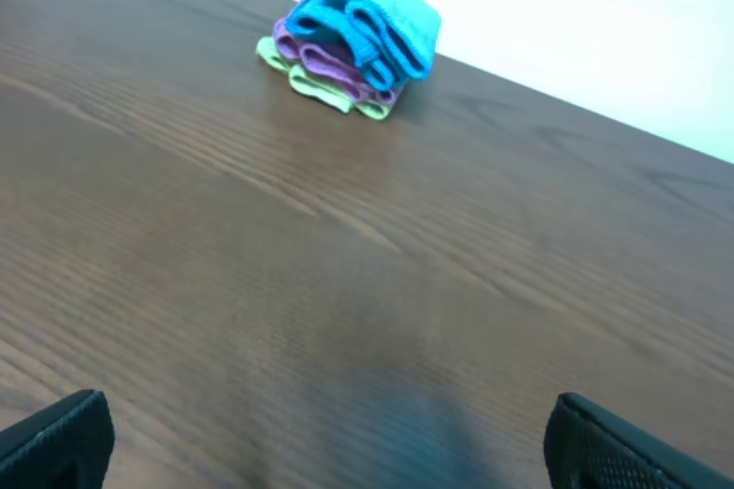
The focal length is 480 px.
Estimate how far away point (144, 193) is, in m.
0.31
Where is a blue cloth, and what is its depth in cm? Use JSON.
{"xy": [375, 16], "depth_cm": 35.0}
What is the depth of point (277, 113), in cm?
41.0
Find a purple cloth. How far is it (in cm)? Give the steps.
Location: (326, 59)
Opposite edges: (274, 26), (394, 102)
Span in pixels = √((394 - 274)² + (102 - 26)²) = 142 px
Physical span ≈ 12.5 cm
Distance = focal length × physical span / span in pixels = 480 × 12.5 / 142 = 42.3 cm
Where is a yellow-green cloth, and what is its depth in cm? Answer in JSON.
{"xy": [310, 85], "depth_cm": 42.5}
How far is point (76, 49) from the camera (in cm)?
41.7
